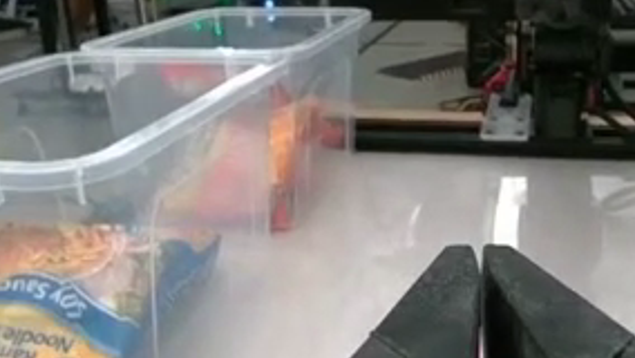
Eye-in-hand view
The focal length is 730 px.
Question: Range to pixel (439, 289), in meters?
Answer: Pixel (439, 289) sits about 0.087 m away.

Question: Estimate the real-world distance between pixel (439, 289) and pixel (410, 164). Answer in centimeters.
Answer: 63.7 cm

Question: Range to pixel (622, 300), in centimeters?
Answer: Somewhere near 44.7 cm.

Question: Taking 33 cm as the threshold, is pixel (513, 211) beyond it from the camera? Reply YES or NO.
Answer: YES

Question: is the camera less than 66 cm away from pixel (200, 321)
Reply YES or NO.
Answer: YES

